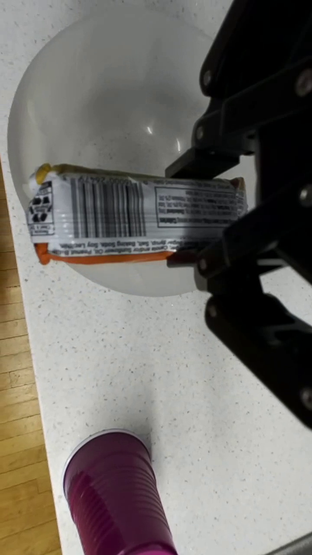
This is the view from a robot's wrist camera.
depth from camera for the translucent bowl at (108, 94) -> That's 10.7 inches.
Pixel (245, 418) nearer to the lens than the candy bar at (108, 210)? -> no
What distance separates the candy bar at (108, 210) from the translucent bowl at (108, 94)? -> Around 7.4 inches, point to point.
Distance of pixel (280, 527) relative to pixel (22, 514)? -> 43.2 inches
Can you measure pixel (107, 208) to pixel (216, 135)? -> Straight line: 2.1 inches.
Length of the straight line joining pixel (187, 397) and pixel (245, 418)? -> Just about 3.3 inches.
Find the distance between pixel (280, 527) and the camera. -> Pixel (280, 527) sits about 15.5 inches away.
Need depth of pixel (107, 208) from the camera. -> Its depth is about 5.3 inches.
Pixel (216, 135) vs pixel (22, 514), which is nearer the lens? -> Pixel (216, 135), by the look of it.
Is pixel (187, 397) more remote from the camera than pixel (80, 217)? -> yes
